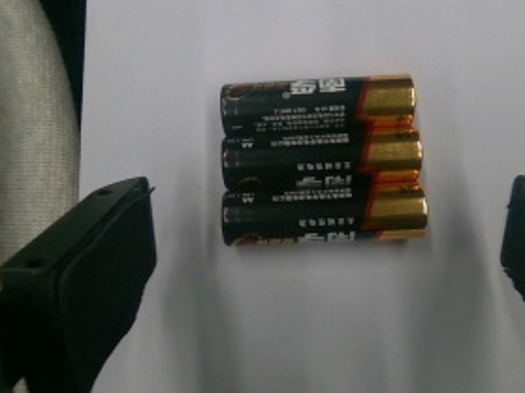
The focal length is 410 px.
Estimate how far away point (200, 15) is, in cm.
12.2
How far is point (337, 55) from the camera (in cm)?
11.8
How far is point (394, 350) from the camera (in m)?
0.103
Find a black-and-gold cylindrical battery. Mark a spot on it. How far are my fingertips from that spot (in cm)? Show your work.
Where the fingertips would meet: at (323, 200), depth ≈ 11.2 cm
Black-and-gold cylindrical battery: at (362, 155), depth ≈ 9.9 cm
Ahead = object depth − fingertip depth = 9.9 − 11.2 = -1.3 cm
Right of the fingertips ≈ 0.8 cm
Down from the fingertips ≈ -1.2 cm
Straight-line distance = √(ahead² + right² + down²) = √((-1.3)² + 0.8² + (-1.2)²) = 1.9 cm
